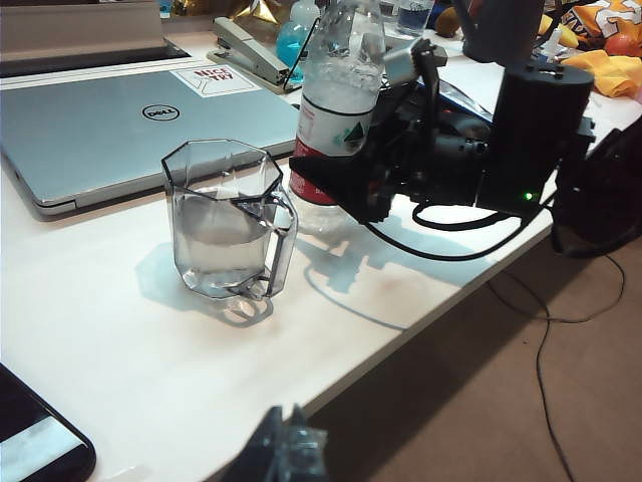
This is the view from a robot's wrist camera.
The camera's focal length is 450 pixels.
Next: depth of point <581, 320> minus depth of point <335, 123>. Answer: 115.8 cm
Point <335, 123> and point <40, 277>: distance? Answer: 25.3 cm
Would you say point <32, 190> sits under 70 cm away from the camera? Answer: yep
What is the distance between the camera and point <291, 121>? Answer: 56.8 cm
